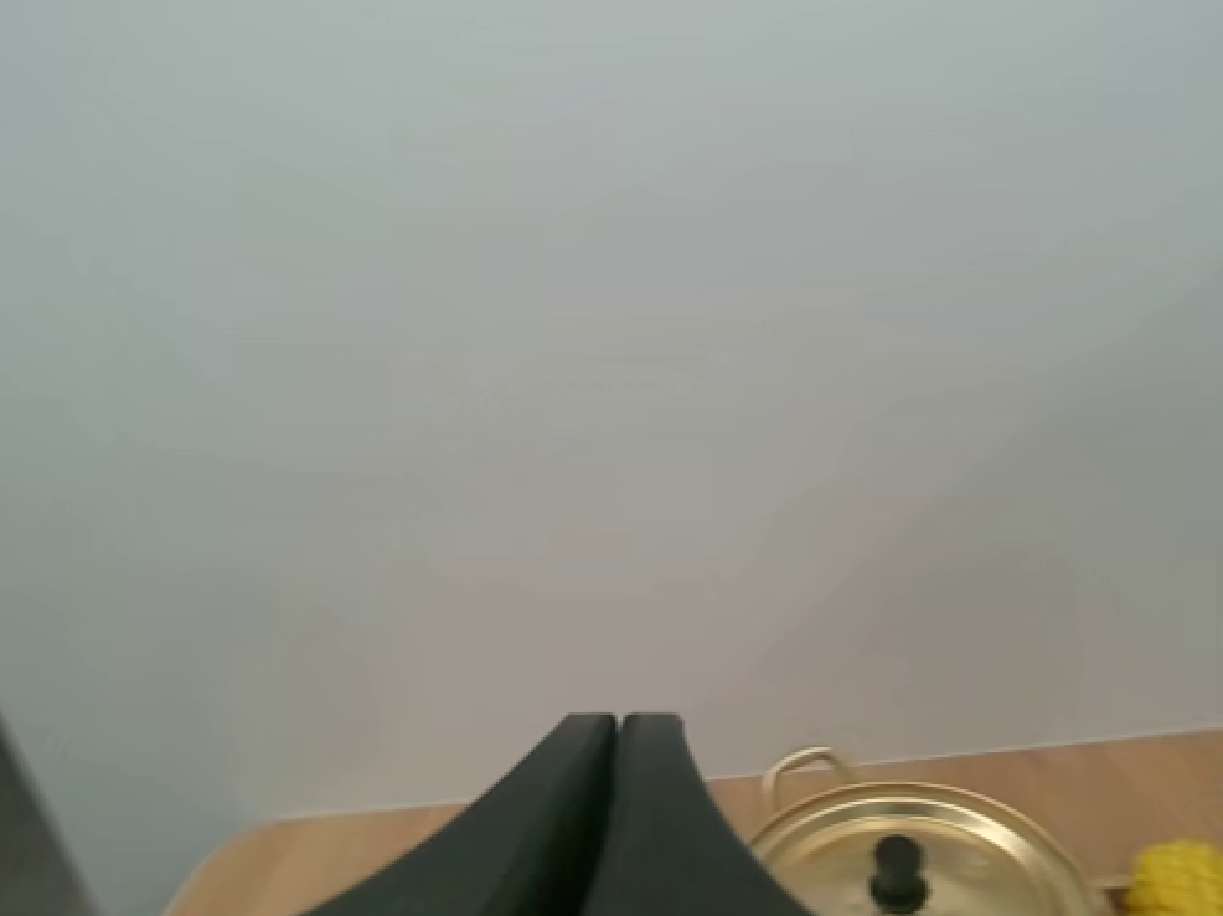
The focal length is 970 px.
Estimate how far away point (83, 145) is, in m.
0.49
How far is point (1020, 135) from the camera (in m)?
0.51
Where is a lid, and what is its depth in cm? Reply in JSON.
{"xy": [946, 882], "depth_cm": 45.4}
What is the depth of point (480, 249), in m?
0.52
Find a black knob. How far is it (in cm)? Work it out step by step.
Pixel: (896, 882)
Opposite edges: (899, 835), (899, 912)
Size in pixels = 912 - 835 = 77 px
Real size: about 3.3 cm
Depth = focal length * real size / size in pixels = 970 * 3.3 / 77 = 41.6 cm
